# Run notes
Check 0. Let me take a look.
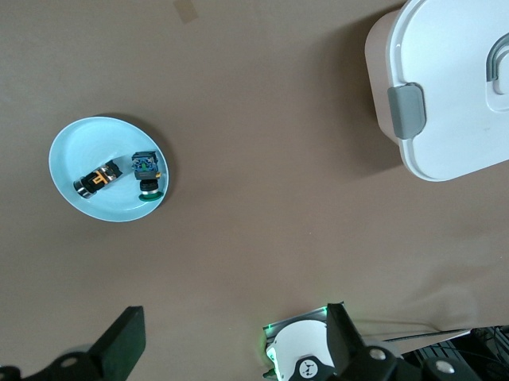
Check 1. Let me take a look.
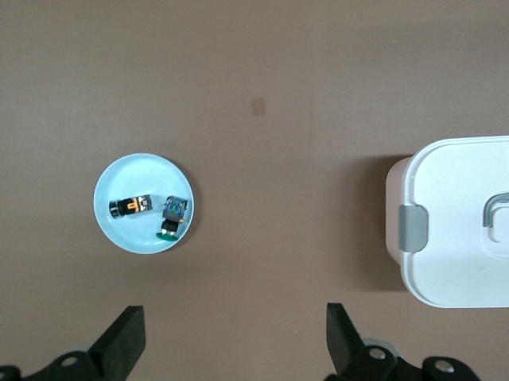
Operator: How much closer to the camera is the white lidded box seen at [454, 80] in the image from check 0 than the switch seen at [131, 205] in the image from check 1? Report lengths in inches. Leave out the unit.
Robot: 8.1
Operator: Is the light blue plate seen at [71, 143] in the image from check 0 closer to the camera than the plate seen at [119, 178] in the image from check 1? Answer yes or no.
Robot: yes
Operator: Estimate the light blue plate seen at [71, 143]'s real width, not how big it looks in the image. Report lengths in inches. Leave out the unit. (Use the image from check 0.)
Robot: 7.4
